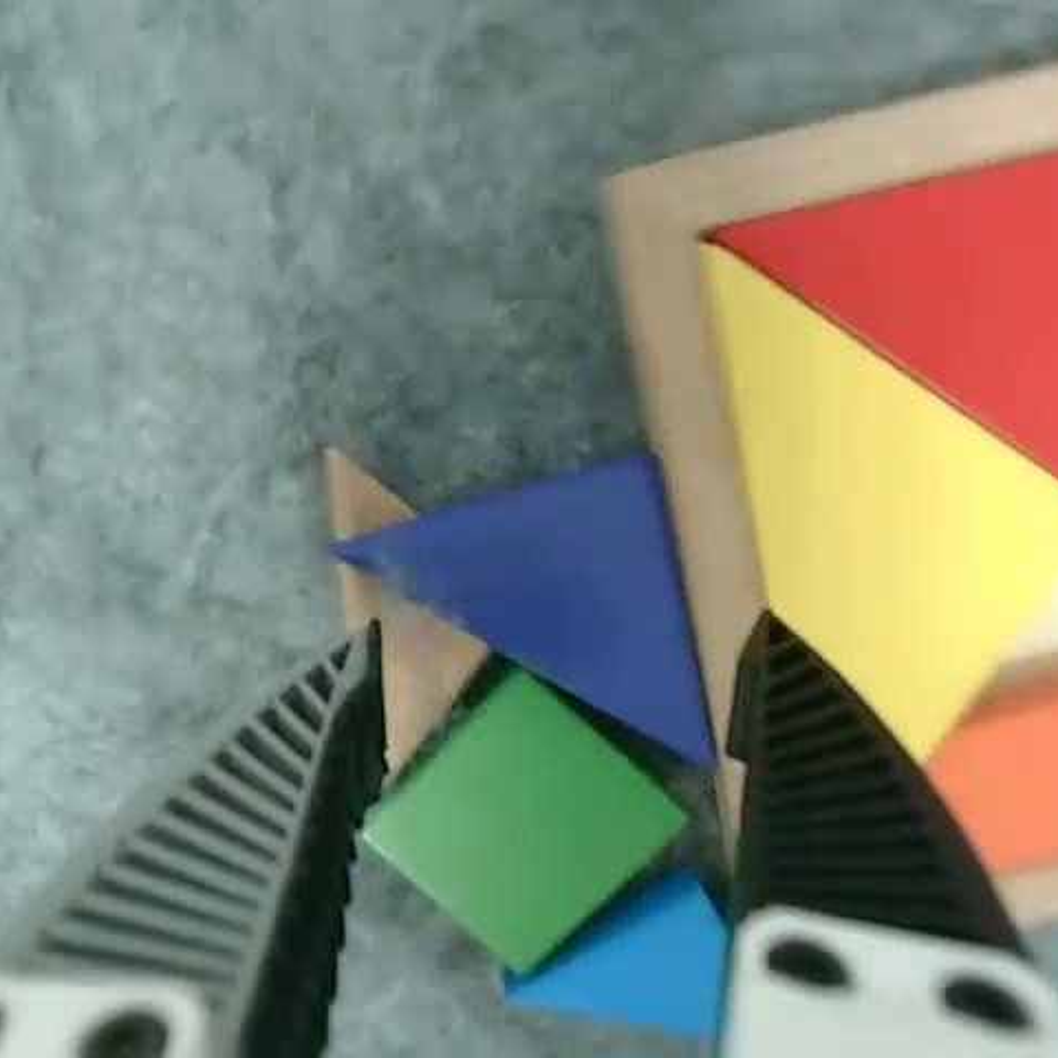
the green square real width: 35 millimetres
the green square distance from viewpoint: 145 millimetres
